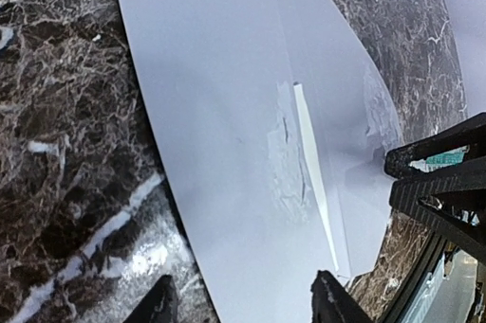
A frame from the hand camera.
[request] Distance from the end of the fingers to the grey paper envelope at x=224, y=39, please. (Unit: metres)
[reply] 0.110
